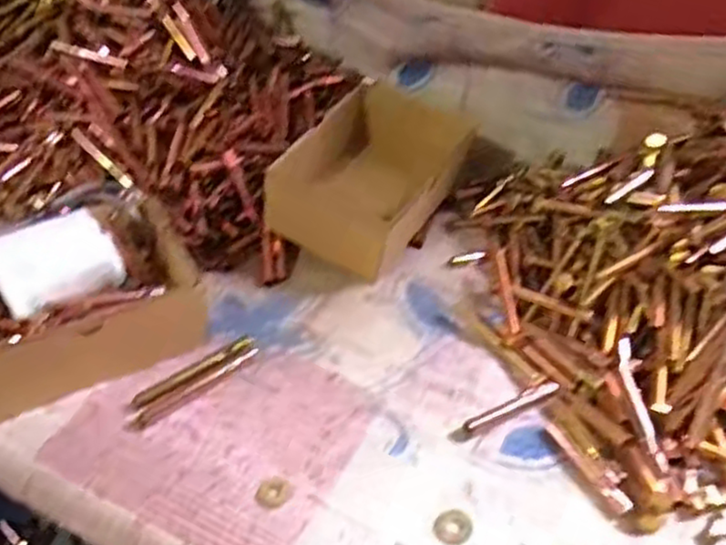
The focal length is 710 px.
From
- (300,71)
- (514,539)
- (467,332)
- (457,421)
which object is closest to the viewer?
(514,539)

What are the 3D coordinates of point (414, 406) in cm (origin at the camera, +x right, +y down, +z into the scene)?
(4.1, 10.6, 56.6)

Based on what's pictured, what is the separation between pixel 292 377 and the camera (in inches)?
22.85

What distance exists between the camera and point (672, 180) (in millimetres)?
638

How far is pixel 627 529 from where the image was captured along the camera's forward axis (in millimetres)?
487

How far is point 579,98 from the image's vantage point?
0.792m

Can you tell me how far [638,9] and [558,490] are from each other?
1.660ft

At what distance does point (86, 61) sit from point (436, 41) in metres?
0.382

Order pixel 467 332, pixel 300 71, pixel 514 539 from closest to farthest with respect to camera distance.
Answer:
pixel 514 539 < pixel 467 332 < pixel 300 71

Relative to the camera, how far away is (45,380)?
53.6cm

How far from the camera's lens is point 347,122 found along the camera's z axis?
75.2 cm

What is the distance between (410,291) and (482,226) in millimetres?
113

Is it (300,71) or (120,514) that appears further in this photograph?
(300,71)

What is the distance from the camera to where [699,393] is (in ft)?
1.758

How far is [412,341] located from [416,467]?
0.123 meters

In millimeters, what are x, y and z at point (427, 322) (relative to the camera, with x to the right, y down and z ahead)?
(58, 44, 633)

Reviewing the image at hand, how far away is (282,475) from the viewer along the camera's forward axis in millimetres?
513

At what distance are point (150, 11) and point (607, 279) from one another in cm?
58.1

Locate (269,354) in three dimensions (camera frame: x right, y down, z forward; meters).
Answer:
(-0.079, 0.068, 0.599)

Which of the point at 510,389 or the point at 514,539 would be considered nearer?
the point at 514,539

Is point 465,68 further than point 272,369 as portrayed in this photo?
Yes

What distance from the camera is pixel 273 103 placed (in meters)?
0.798

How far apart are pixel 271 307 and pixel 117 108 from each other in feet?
0.973
